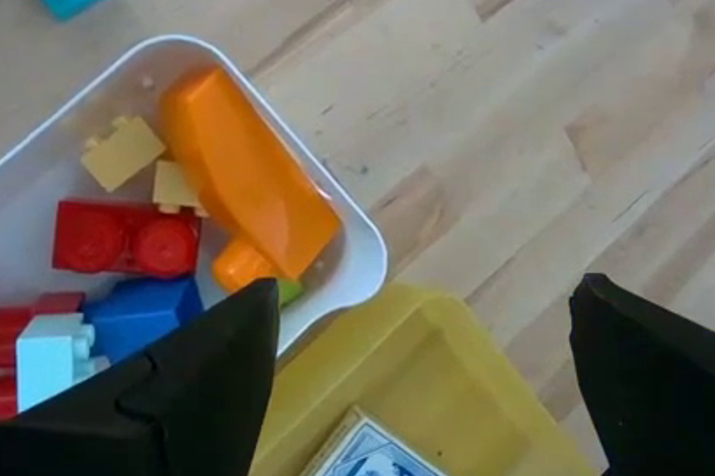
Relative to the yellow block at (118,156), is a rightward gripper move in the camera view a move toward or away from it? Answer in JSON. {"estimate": "away from"}
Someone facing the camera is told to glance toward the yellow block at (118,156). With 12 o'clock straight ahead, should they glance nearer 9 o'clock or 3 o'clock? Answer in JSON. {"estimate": "3 o'clock"}
